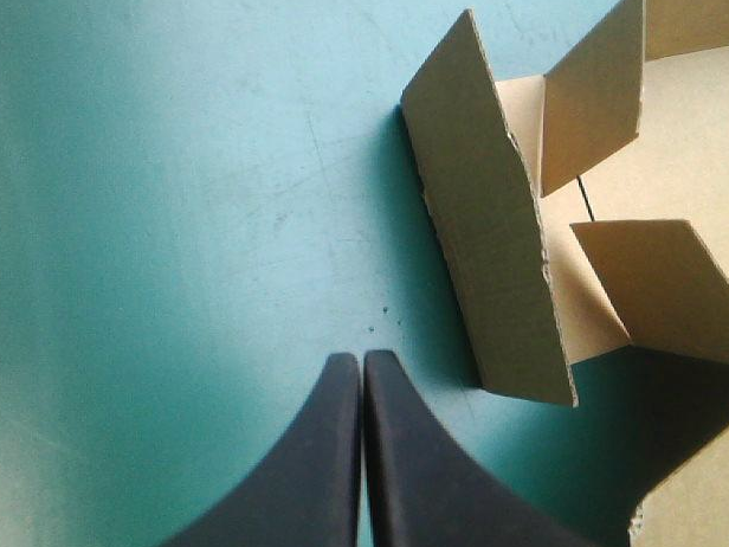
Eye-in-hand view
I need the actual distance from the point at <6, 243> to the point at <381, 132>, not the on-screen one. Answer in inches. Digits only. 8.2
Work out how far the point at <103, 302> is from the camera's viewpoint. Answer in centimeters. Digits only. 29.5
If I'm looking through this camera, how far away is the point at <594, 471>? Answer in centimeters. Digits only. 34.5
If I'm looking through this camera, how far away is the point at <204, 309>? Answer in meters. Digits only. 0.307
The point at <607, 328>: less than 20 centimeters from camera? Nope
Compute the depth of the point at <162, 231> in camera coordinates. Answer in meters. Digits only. 0.308
